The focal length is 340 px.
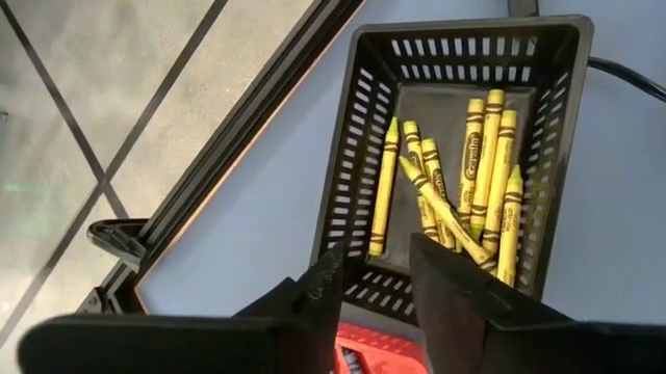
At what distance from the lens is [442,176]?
0.210 meters

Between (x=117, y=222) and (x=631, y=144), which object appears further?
(x=117, y=222)

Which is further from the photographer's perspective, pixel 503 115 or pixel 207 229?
pixel 207 229

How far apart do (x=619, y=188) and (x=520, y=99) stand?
2.72 inches

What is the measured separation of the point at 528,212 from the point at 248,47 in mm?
1226

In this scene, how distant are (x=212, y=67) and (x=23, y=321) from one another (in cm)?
193.9

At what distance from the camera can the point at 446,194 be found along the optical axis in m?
0.208

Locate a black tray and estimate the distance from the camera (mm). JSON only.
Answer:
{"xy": [354, 156], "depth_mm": 203}

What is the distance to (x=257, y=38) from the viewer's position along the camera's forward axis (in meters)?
1.186

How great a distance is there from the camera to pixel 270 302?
6.2cm

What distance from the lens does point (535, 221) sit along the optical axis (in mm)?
157

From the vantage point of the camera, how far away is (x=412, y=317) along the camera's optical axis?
0.562ft

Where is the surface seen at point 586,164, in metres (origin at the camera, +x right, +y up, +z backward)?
(0.136, 0.014, -0.181)

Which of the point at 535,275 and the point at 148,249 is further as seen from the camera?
the point at 148,249

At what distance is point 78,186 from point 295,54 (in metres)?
1.964

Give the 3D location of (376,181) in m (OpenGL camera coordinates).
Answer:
(0.027, 0.006, -0.224)

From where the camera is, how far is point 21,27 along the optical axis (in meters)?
2.067

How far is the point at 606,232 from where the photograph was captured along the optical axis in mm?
175
